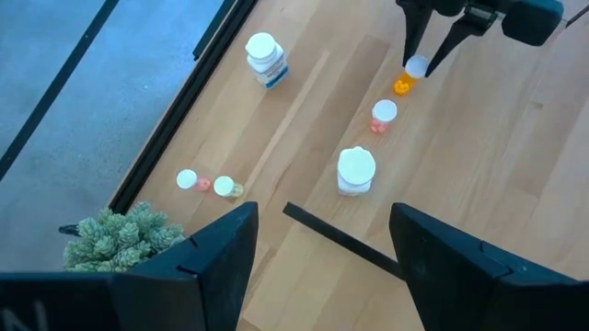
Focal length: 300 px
Q: During a right-to-left gripper sweep in the camera's view, is the small white-capped bottle located at (x=267, y=56) reached after or before the gripper's present spot?
A: After
Q: Which way should a wrist camera swing, right or left, to re-center its view from the small white-capped bottle located at (x=267, y=56) to the plant located at (x=121, y=239)?
A: Left
Q: If this image loads line by line from the bottom up, which of the plant located at (x=121, y=239) or the small white-capped bottle located at (x=267, y=56) appears on screen first?
A: The plant
